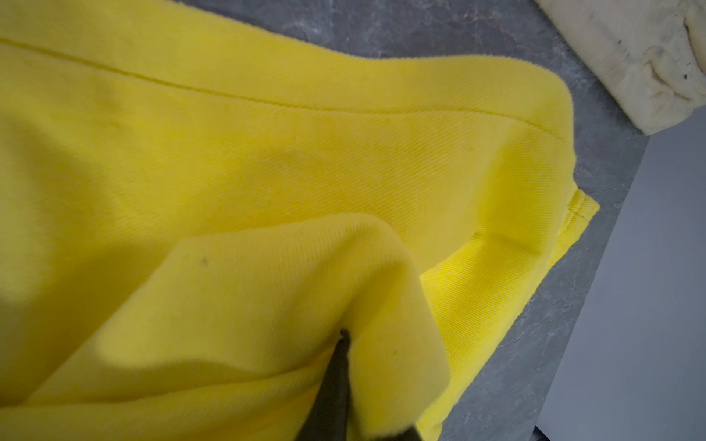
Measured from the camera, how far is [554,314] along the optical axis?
0.709 ft

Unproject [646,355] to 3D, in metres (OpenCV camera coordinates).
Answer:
(0.293, 0.132, 0.248)

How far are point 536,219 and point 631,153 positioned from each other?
153 millimetres

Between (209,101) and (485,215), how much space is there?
130mm

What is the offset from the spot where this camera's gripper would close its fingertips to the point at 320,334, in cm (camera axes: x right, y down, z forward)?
(-1.3, -0.9, -0.3)

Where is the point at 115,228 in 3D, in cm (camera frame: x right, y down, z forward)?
(-7.2, 0.4, 7.4)

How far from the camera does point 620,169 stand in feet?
0.637

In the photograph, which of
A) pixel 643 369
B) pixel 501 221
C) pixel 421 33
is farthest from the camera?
pixel 643 369

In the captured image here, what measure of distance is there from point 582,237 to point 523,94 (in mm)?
151

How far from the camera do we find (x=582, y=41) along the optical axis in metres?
0.138

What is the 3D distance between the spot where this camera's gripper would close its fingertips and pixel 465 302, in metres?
0.069

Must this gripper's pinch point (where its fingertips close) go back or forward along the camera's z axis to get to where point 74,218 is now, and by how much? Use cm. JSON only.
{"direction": "back", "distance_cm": 2.4}

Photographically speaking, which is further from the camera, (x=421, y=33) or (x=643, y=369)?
(x=643, y=369)

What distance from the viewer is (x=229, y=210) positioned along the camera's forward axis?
8.6 centimetres

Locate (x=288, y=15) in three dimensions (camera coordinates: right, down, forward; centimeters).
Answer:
(-2.3, -6.6, 8.8)

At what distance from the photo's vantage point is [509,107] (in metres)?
0.114

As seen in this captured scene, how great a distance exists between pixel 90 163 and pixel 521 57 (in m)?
0.185

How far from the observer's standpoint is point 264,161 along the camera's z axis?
0.088m

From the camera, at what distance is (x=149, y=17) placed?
7.0 cm

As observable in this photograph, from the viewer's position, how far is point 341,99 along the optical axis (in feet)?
0.316

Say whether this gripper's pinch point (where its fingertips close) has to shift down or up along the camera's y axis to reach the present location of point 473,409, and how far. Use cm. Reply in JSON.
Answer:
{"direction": "down", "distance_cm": 10.1}

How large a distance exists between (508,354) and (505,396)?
4.9cm

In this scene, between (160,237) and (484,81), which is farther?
(484,81)

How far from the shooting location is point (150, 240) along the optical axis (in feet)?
0.256

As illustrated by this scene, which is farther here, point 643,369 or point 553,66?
point 643,369

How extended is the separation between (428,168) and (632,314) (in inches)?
12.53

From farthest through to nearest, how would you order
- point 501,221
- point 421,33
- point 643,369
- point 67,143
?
point 643,369
point 501,221
point 421,33
point 67,143
